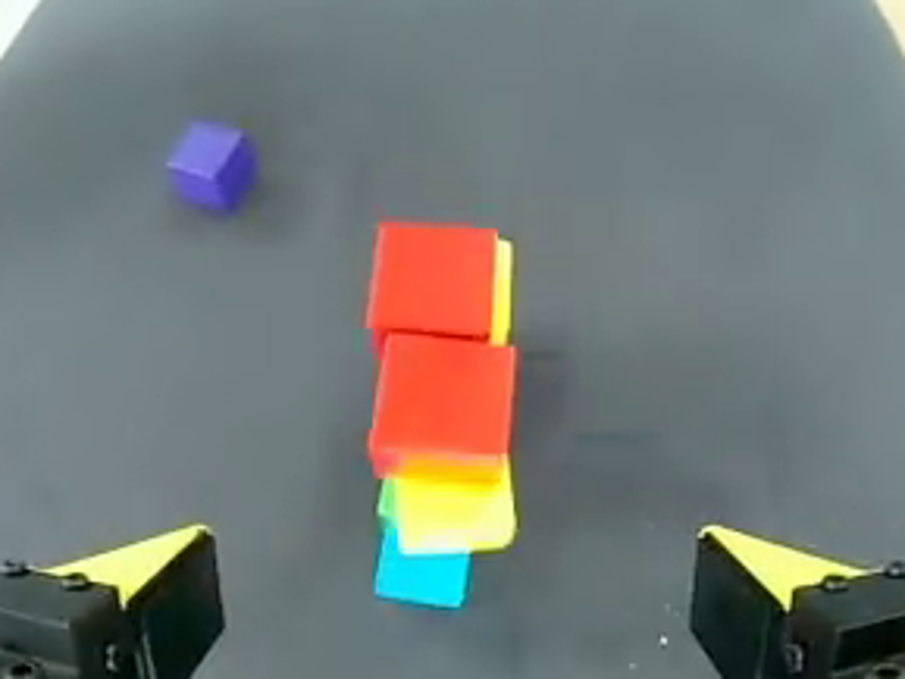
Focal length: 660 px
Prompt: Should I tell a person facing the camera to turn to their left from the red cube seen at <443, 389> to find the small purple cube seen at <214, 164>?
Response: no

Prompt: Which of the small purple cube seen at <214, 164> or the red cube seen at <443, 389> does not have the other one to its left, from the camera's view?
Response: the small purple cube

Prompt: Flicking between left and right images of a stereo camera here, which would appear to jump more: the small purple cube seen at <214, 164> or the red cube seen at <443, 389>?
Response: the red cube

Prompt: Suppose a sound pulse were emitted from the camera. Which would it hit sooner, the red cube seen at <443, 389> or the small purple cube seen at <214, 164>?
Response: the red cube

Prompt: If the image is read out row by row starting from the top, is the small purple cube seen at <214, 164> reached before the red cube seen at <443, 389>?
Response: yes

